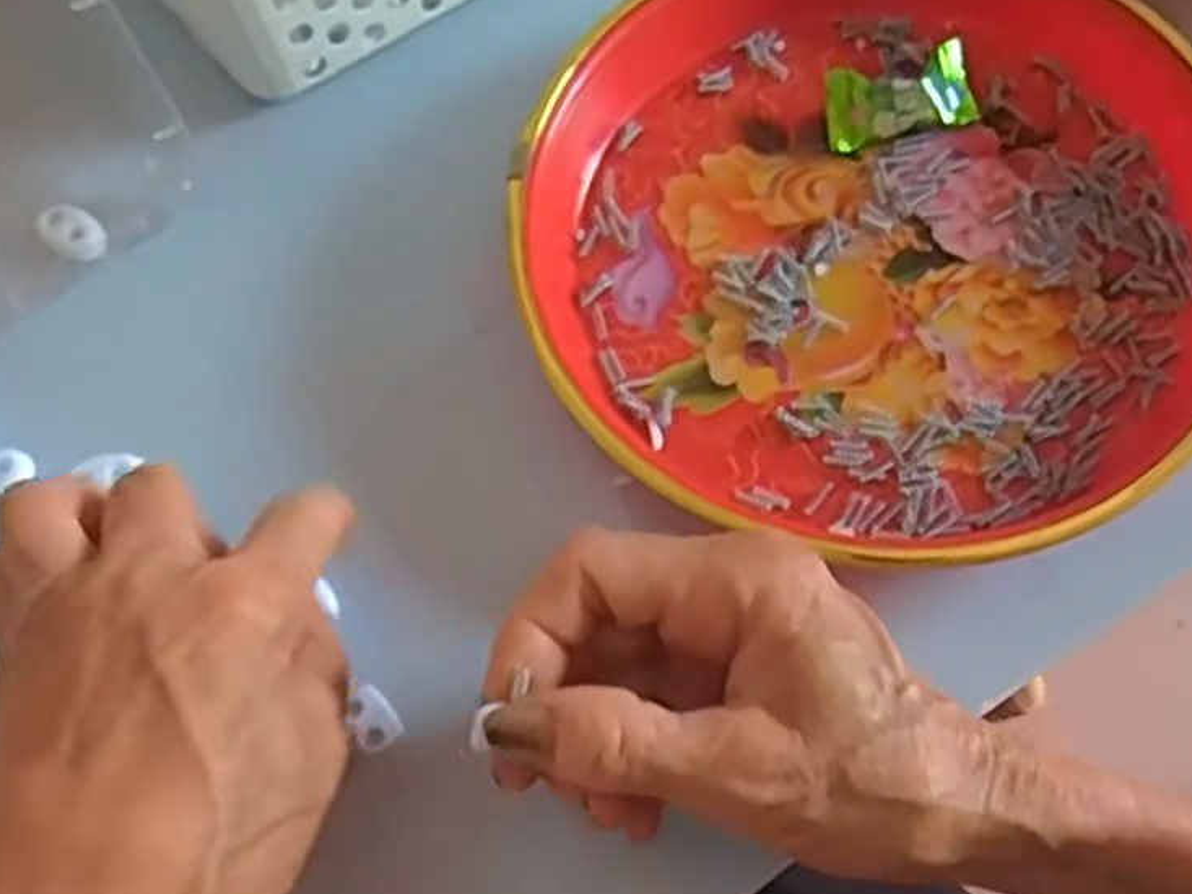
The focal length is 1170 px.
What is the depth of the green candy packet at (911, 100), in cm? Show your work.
Edges: (825, 115), (969, 78)
Real size ≈ 4.8 cm
Size in the image = √((969 - 825)² + (115 - 78)²) = 149 px
Distance from the camera = focal length × real size / size in the image = 1170 × 4.8 / 149 = 37.7 cm
